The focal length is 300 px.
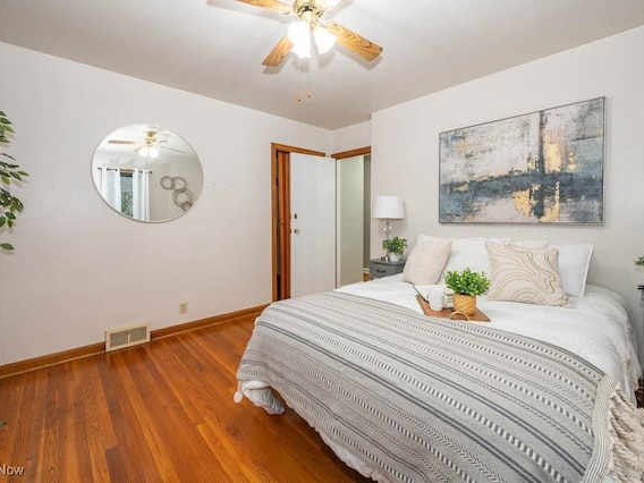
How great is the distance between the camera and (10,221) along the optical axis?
5.89ft

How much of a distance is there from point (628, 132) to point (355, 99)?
2.21 meters

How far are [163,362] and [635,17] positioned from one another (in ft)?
13.5

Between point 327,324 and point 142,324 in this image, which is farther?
point 142,324

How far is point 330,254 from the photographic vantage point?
4.36 metres

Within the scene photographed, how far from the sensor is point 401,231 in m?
3.38

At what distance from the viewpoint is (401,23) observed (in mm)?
1950

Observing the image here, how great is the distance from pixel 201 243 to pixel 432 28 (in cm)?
279

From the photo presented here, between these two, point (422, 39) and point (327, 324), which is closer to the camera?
point (327, 324)

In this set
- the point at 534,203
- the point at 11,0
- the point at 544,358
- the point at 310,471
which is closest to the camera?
the point at 544,358

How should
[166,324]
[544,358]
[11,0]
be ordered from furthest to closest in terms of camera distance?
[166,324]
[11,0]
[544,358]

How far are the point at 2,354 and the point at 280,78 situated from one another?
3.11 metres

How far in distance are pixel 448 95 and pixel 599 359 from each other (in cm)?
261

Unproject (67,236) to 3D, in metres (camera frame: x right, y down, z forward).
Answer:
(-2.09, -0.04, 2.48)

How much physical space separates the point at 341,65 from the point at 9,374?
3.52 metres

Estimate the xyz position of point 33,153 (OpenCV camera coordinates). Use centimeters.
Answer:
(-221, -67, 231)

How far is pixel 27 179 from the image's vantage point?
7.54ft

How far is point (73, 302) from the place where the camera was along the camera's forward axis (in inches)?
99.2

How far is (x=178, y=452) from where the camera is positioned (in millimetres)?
1500

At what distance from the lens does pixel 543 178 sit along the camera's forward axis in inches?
92.5

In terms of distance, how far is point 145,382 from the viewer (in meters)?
2.15

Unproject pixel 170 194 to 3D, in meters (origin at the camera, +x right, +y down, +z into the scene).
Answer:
(-1.51, -0.47, 2.99)
